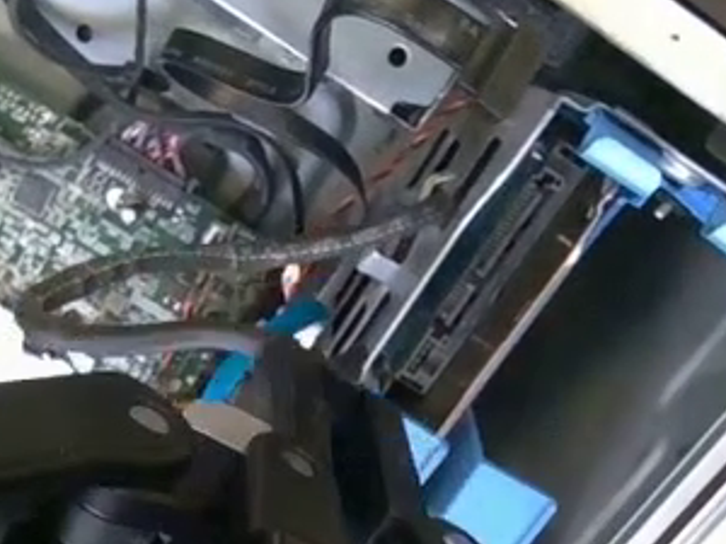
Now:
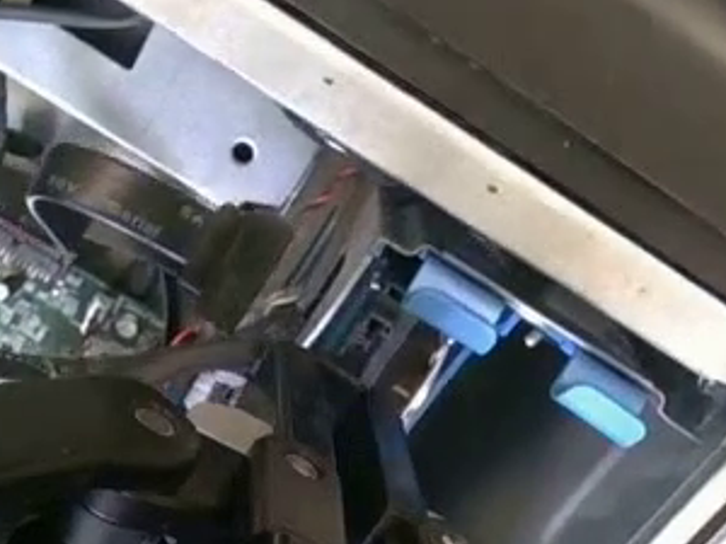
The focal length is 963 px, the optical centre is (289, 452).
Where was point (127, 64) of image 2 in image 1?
out of view
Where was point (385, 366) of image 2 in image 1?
[551, 219]
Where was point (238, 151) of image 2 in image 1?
[393, 55]
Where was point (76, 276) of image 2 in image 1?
[194, 204]
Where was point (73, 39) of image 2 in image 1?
out of view
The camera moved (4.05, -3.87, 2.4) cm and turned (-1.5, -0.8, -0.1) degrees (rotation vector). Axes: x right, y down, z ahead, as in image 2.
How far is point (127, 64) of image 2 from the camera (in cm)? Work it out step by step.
Same point in image 1: out of view, so can't triangulate
Estimated depth ≈ 20.3 cm
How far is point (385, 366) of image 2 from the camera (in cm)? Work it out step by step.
Same point in image 1: (551, 219)
Lens distortion: small
Without the rotation = (551, 219) rotated by (1.5, 0.8, 0.1) degrees = (568, 192)
Disparity in x = 568 - 385 = 183 px
Pixels from centre = 568 - 289 = 279 px
Depth = (focal length * move right - pixels from centre * move ahead) / disparity = (963 * 4.05 - 279 * 2.4) / 183 = (3900.15 - 669.6) / 183 = 3230.55 / 183 = 17.7 cm
